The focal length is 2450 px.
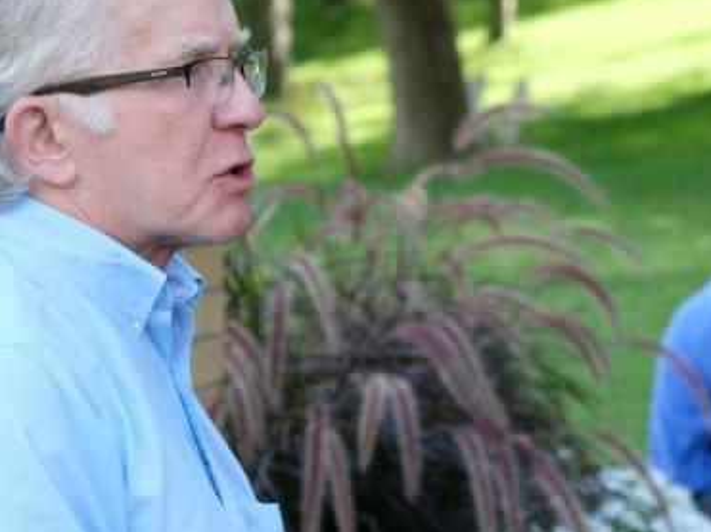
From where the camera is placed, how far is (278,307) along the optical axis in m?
5.42

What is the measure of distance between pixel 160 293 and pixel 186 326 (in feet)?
0.39

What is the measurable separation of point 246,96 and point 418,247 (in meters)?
3.68

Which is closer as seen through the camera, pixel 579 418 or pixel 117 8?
pixel 117 8

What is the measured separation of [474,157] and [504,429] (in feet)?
3.23

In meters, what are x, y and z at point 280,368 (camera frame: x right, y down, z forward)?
(-0.16, 0.22, 5.35)

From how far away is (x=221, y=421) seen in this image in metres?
5.18

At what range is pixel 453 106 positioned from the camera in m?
25.1

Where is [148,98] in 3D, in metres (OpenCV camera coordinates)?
(-0.19, -0.15, 2.25)

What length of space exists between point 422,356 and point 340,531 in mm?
625

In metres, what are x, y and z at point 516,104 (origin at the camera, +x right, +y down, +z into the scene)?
(0.39, -0.40, 6.01)

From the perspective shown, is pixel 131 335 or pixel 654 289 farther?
pixel 654 289

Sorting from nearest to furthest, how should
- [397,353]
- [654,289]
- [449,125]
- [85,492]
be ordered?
1. [85,492]
2. [397,353]
3. [654,289]
4. [449,125]

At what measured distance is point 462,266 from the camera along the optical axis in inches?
232

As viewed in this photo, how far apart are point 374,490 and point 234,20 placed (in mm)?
3133

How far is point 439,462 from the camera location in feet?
17.8

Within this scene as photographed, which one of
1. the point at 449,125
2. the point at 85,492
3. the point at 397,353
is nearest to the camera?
the point at 85,492

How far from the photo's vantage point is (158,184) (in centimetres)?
228

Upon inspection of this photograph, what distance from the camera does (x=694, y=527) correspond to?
632 cm

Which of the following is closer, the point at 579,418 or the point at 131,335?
the point at 131,335

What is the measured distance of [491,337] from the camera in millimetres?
5877

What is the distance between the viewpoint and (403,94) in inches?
998

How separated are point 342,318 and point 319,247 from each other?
0.32m
